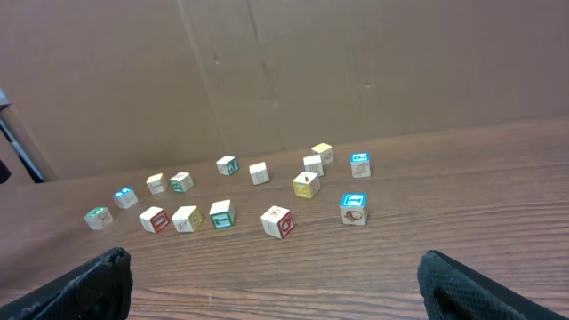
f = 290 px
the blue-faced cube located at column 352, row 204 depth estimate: 37.5 cm
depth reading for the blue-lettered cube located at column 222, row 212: 43.5 cm
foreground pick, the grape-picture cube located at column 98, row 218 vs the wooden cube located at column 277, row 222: the wooden cube
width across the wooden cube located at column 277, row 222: 4.5 cm
